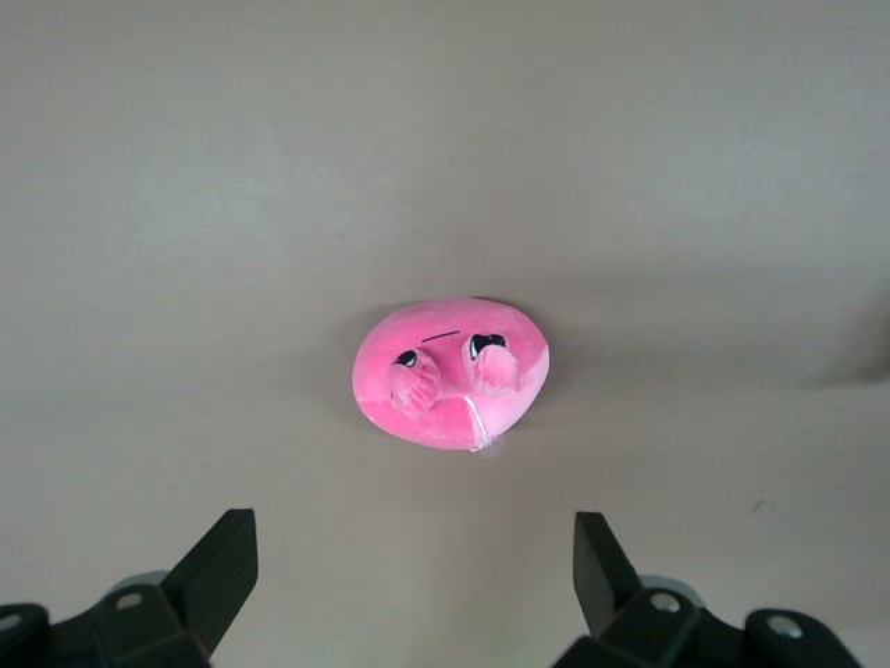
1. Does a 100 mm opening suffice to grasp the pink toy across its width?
nope
